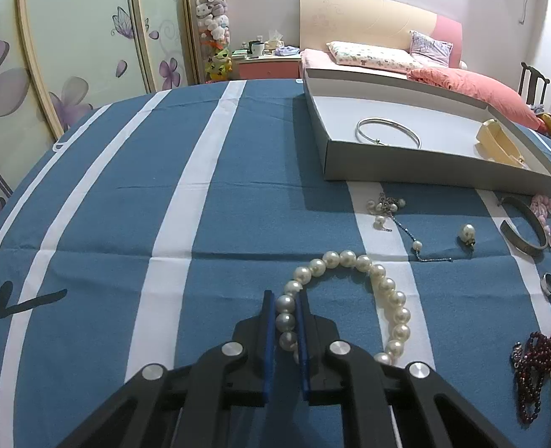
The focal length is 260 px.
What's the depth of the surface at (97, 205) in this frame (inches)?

about 7.3 in

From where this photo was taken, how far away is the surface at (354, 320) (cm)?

about 12.0 cm

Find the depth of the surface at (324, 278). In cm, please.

about 13.6 cm

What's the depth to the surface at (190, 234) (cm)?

about 16.1 cm

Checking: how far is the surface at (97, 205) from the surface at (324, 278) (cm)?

about 19.4 cm

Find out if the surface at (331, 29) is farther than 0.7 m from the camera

yes

